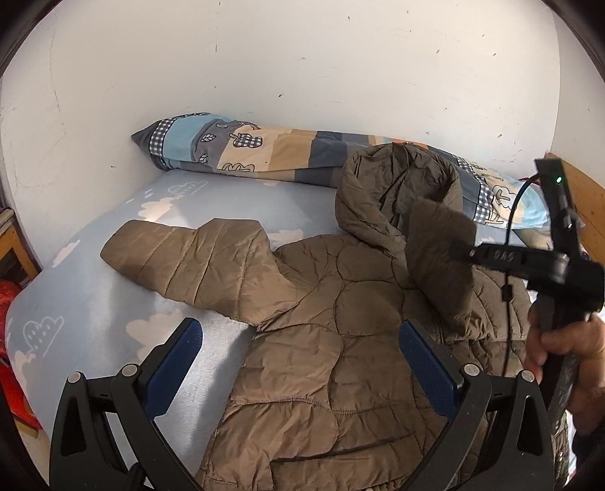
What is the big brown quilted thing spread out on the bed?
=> It's a padded jacket with a hood.
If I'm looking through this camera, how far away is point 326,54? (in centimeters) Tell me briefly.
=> 76.8 cm.
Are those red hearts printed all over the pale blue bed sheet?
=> No, the pale blue sheet is printed with clouds, not red hearts.
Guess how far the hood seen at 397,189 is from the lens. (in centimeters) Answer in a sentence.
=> I'd estimate 49.6 cm.
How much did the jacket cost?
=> The photo can't tell.
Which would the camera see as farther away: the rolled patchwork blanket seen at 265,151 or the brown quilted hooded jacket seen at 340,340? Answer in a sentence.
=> The rolled patchwork blanket sits farther back.
